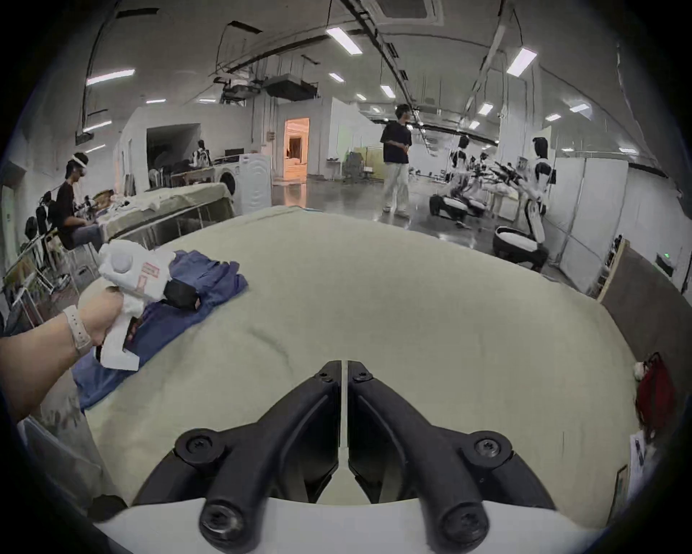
Query: Please tell me the depth of the point at <296, 221> as seen from the camera. Use inches. Round it. Digits only.
Result: 35
Query: Which is closer: the point at <490, 233>, the point at <249, 177>?
Result: point at <249, 177>
Query: Which is the closer of the two, the point at <449, 221> or the point at <205, 373>?
Result: point at <205, 373>
Query: hey which is further back, the point at <221, 399> or the point at <317, 334>
Result: point at <317, 334>
Query: If I drew a straight line from the point at <317, 334> to the point at <490, 233>, how long would it be (inches)? Round it. Digits only.
Result: 143
